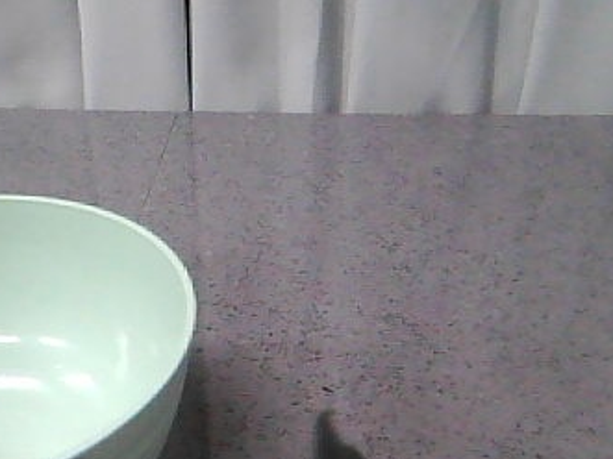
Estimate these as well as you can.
How do the spot at (186, 30) and the spot at (602, 454) compare, which is closer to the camera?
The spot at (602, 454).
How do the spot at (399, 367) and the spot at (137, 13) compare, which is closer to the camera?
The spot at (399, 367).
How do the spot at (241, 195) and the spot at (291, 369) compare, which is closer to the camera?
The spot at (291, 369).
Along the viewing direction, how far away is the spot at (237, 186)?
About 64.6 centimeters.
Distance of the spot at (241, 195) relative to the spot at (237, 186)?
About 1.6 centimeters.
Say how far the spot at (186, 30) is from the spot at (602, 454).
About 46.8 centimeters.
